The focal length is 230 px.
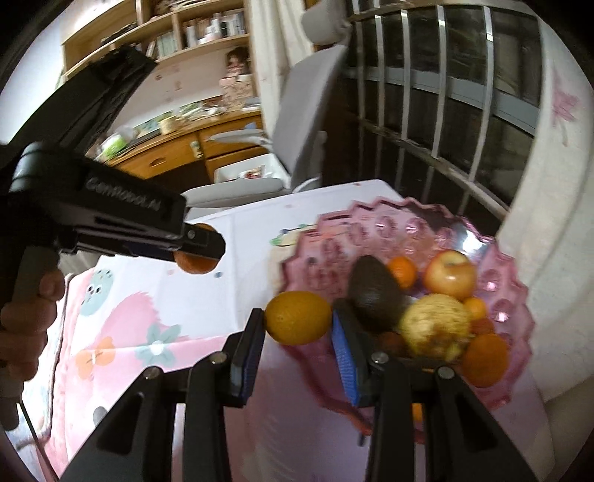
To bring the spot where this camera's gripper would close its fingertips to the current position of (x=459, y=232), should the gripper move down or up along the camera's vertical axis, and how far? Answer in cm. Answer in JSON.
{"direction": "up", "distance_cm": 6.7}

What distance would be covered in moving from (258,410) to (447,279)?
0.23 meters

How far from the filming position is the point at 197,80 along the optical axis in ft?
3.42

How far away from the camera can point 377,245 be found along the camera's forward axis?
277mm

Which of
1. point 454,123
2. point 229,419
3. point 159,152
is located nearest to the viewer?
point 229,419

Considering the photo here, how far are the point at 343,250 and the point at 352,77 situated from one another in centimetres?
69.8

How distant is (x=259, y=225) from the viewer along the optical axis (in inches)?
14.86

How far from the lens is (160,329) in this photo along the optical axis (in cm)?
25.1

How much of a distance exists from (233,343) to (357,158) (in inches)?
32.76

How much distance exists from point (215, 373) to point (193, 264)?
102 millimetres

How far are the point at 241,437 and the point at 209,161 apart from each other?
3.690ft

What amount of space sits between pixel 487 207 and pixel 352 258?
0.29m

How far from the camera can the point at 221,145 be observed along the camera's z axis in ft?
3.16

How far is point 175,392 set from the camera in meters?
0.06

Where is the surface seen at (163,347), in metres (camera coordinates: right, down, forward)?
(-0.169, 0.116, 0.232)

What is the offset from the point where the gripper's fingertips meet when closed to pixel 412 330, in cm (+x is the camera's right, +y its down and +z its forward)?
(9.9, 2.9, 4.4)

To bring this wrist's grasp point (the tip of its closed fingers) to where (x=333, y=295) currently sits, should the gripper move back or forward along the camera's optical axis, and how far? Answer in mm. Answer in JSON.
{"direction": "forward", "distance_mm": 108}

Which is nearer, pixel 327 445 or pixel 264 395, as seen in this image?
pixel 327 445

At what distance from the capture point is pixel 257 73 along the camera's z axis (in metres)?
0.69

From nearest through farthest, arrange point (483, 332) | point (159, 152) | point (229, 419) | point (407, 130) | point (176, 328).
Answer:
point (483, 332)
point (229, 419)
point (176, 328)
point (407, 130)
point (159, 152)

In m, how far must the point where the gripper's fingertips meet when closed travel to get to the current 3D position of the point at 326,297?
0.10

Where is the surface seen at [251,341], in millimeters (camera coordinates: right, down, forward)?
(-20, 37, 93)

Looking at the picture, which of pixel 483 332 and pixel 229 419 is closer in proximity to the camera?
pixel 483 332

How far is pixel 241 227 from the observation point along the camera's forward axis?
0.38 meters

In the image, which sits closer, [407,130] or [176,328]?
[176,328]

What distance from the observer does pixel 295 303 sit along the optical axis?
0.11 meters

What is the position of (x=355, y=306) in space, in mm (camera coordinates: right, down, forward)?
(53, 47, 203)
